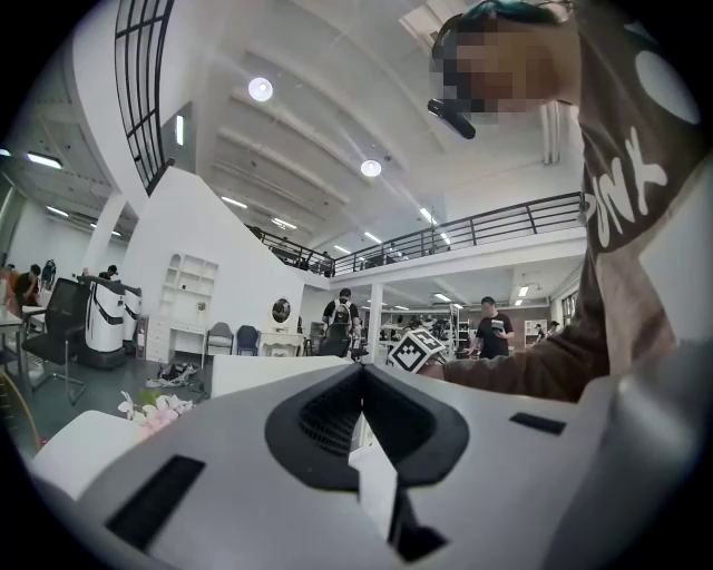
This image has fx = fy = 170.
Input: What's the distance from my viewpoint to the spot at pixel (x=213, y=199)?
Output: From where the picture was taken, the spot at pixel (x=213, y=199) is about 269.6 cm away.
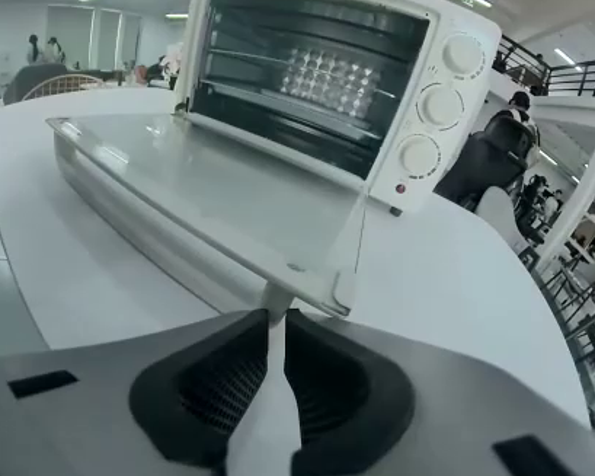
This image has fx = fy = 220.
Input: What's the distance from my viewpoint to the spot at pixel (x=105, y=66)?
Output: From where the picture was taken, the spot at pixel (x=105, y=66) is about 397.8 cm away.
